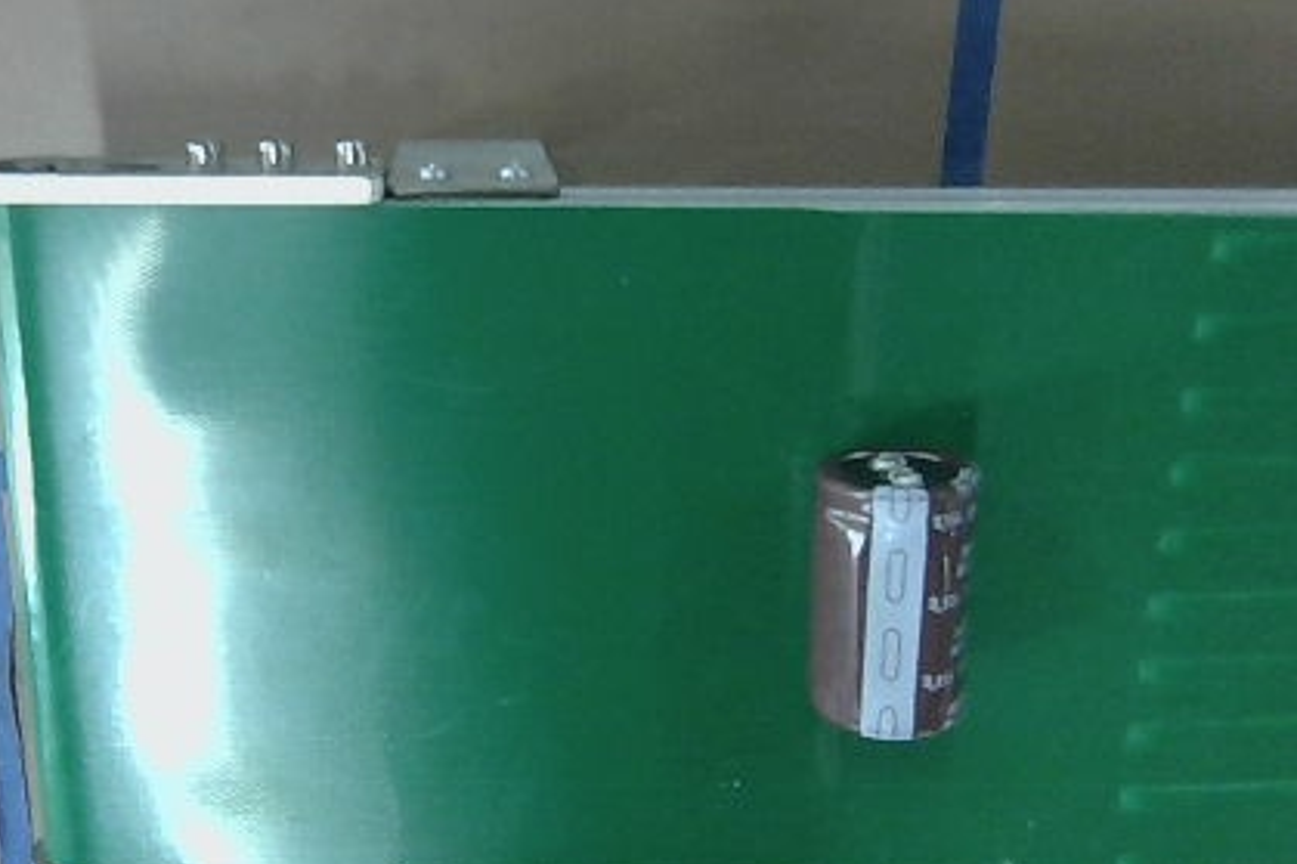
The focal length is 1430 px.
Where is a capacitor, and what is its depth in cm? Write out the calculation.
Position in the image: (899, 509)
Edge pixels: (880, 739), (899, 451)
Apparent span = sqrt((899 - 880)^2 + (739 - 451)^2) = 289 px
Real span: about 5.9 cm
Distance = focal length * real span / apparent span = 1430 * 5.9 / 289 = 29.2 cm
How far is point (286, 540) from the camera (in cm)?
29.9
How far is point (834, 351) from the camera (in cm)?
28.7
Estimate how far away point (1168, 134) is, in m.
0.336
